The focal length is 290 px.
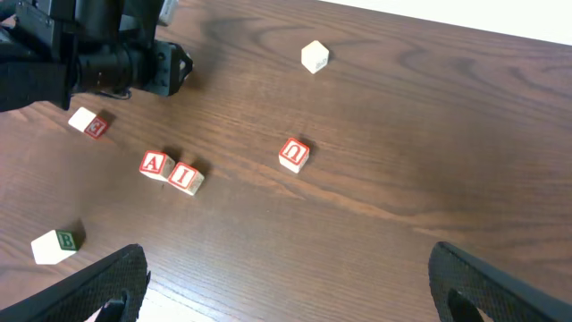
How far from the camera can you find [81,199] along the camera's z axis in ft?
1.32

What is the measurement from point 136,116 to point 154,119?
0.03 metres

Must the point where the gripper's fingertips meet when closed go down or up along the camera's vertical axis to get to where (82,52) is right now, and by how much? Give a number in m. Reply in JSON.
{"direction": "up", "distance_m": 0.136}

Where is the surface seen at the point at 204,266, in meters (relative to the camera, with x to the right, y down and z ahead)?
(-0.100, 0.135, 0.364)

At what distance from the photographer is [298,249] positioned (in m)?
0.37

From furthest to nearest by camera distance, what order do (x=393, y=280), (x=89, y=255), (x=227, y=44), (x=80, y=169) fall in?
(x=227, y=44)
(x=80, y=169)
(x=89, y=255)
(x=393, y=280)

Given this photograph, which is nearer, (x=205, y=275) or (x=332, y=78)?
(x=205, y=275)

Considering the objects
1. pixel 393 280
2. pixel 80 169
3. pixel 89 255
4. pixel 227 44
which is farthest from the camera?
pixel 227 44

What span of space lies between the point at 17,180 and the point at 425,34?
66.4 cm

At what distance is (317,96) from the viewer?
441mm

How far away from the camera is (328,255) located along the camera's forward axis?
14.24 inches

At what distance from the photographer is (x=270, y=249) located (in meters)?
0.37

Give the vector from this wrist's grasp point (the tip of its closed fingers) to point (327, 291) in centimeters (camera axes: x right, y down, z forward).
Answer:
(5.3, 12.4, 25.3)

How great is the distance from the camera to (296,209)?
1.257ft

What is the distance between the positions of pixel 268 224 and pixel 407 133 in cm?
23.4

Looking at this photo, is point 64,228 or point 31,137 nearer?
point 64,228

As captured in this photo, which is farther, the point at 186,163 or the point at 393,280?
the point at 186,163

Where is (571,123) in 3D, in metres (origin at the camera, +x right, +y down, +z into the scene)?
(0.408, -0.050, 0.407)

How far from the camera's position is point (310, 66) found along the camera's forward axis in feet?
1.46

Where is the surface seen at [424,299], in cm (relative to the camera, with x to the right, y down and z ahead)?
(16.6, 16.5, 34.0)

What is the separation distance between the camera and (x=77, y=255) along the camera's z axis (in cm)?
37.6

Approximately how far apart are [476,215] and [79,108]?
596mm

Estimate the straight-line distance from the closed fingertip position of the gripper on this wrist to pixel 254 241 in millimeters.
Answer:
288

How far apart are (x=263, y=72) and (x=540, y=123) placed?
1.348 feet

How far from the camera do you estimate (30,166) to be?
42.1 cm

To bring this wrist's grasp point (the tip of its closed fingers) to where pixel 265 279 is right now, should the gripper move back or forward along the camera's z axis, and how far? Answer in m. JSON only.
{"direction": "forward", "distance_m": 0.261}

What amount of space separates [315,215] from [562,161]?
0.34 metres
